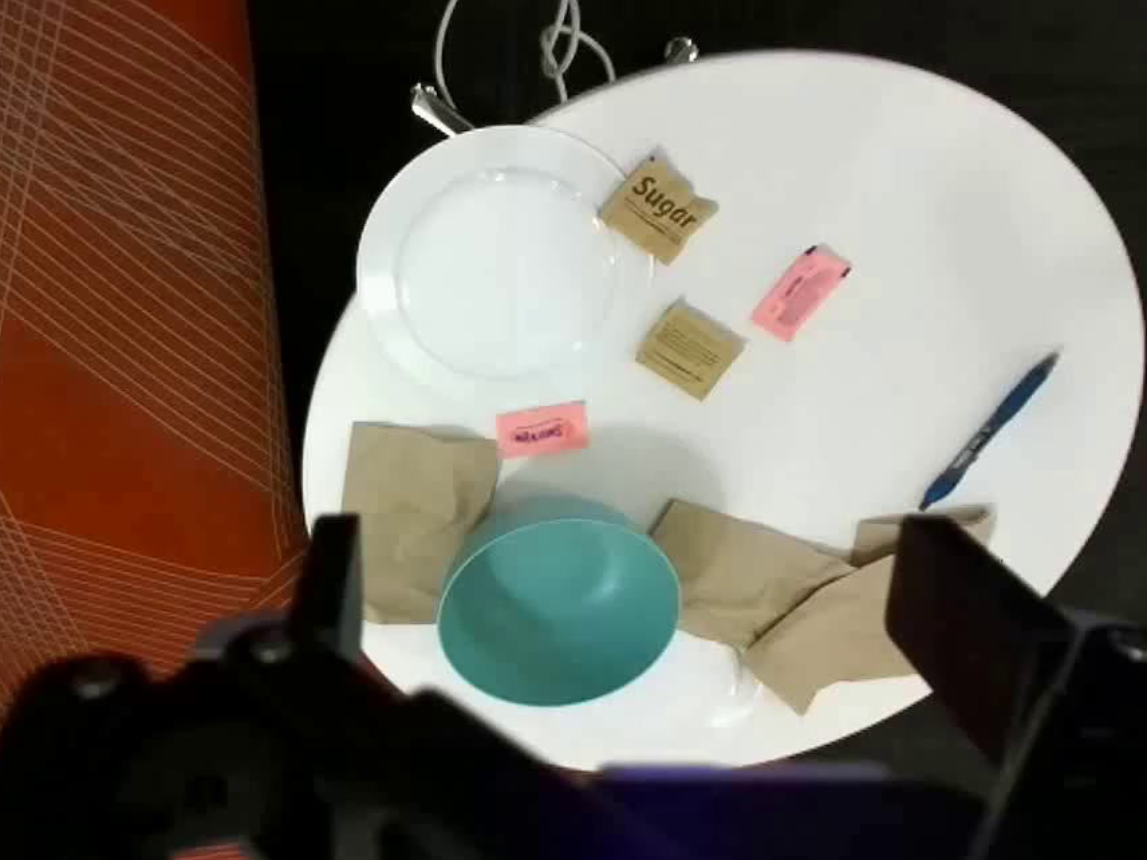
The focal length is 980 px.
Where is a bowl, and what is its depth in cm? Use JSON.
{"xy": [559, 610], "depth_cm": 75.4}
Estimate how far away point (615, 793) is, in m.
0.089
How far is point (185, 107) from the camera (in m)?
0.806
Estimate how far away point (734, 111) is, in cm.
58.0
